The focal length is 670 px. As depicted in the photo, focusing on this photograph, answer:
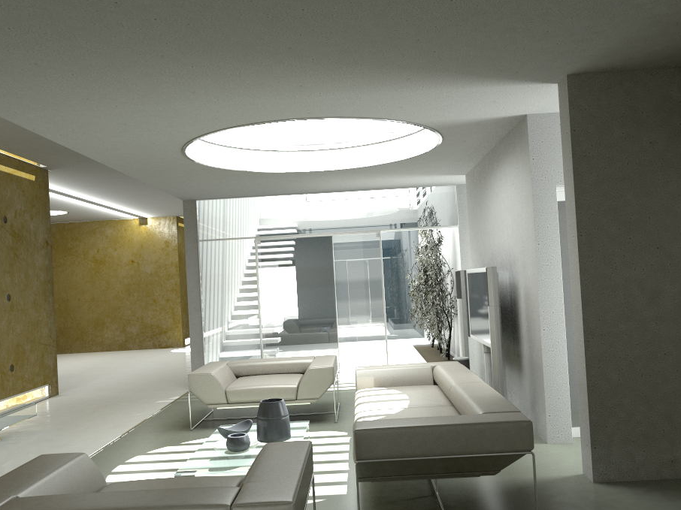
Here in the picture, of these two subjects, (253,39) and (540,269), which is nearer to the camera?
(253,39)

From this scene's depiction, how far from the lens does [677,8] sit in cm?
340

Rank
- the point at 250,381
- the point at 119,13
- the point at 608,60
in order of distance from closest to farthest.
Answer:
the point at 119,13
the point at 608,60
the point at 250,381

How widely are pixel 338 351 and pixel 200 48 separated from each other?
20.8 feet

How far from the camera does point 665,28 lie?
367 cm

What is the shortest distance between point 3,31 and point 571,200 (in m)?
3.48

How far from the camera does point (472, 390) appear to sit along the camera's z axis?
470 cm

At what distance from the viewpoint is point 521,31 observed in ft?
11.8

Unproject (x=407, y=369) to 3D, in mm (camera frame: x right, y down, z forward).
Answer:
(627, 1076, 6252)

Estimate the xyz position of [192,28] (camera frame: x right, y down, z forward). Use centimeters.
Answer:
(-73, -112, 332)

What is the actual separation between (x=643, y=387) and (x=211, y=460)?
9.76 ft

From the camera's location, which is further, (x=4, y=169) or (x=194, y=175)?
(x=4, y=169)

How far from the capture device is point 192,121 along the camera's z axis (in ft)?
16.8

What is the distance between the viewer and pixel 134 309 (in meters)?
16.7

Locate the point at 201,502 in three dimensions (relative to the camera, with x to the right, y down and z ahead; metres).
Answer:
(-0.54, 0.97, 2.60)

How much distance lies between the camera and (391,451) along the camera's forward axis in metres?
3.73

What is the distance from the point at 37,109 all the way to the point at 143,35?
1.61m

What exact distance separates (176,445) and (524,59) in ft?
14.5

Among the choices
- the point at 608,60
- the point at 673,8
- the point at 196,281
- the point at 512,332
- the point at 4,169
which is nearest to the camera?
the point at 673,8

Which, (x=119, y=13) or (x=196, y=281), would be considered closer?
(x=119, y=13)

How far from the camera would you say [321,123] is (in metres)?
6.56

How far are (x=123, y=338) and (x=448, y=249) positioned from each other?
31.5ft

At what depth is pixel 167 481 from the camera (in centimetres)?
346
